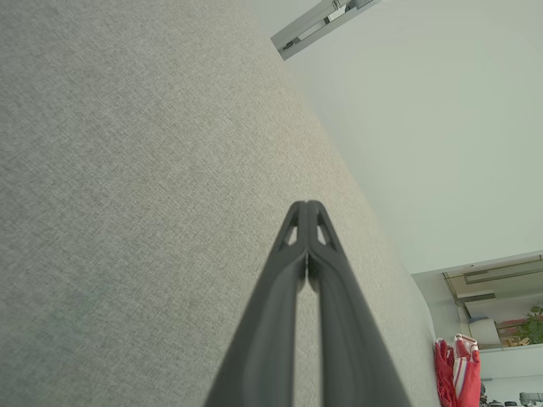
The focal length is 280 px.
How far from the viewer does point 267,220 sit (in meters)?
0.241

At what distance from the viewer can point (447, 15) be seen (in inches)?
20.88

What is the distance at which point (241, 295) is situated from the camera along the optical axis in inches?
8.07

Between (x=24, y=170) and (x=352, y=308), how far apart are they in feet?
0.505

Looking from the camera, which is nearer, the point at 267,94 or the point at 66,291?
the point at 66,291

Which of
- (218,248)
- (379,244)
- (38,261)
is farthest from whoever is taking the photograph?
(379,244)

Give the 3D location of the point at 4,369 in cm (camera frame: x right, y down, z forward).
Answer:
(-11.1, 7.0, 11.8)

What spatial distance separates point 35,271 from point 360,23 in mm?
710

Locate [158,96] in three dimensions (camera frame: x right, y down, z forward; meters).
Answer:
(-0.077, -0.073, 0.192)

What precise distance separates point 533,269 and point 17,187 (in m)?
4.178

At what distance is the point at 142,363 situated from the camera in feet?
0.506

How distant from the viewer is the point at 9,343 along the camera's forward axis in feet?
0.396

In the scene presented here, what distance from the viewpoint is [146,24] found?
20.2cm

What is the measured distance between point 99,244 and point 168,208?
1.68 inches

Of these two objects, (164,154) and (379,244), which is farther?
(379,244)

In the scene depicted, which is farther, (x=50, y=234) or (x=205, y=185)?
(x=205, y=185)

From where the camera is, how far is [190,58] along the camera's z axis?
226 millimetres

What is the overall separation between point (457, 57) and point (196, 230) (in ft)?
2.303

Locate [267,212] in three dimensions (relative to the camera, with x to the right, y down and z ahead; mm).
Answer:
(-3, 7, 245)

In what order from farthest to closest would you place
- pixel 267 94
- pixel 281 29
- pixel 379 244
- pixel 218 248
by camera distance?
1. pixel 281 29
2. pixel 379 244
3. pixel 267 94
4. pixel 218 248

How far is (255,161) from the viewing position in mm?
251

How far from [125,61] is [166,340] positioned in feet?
0.573

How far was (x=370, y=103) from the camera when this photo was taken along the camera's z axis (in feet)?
2.278
